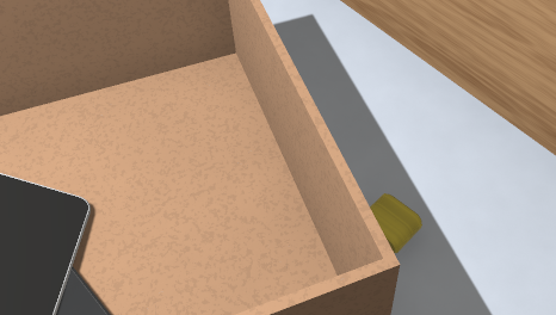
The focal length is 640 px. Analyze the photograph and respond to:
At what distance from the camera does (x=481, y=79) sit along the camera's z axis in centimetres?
51.0

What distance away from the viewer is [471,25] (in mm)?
485

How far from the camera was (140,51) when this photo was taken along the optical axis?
538 millimetres

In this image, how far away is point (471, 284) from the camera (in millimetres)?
428

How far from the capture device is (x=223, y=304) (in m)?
0.429

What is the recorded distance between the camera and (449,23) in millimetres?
505

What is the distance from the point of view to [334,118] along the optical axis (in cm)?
52.4

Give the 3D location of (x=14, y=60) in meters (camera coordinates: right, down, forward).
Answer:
(-0.199, -0.074, 0.505)

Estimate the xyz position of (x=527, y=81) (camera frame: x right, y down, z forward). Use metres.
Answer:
(0.189, -0.057, 0.469)

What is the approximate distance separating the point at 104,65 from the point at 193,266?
19.3 centimetres

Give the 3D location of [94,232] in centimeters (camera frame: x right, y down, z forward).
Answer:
(-12.8, 5.2, 47.0)

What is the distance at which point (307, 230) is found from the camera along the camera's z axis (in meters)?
0.459

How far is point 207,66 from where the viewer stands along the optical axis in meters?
0.565
